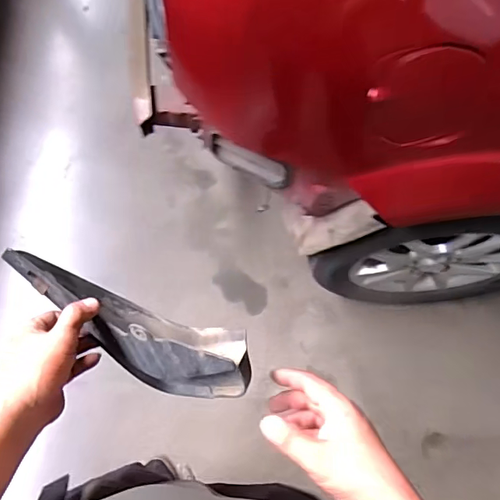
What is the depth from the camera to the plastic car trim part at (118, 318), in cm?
49.8
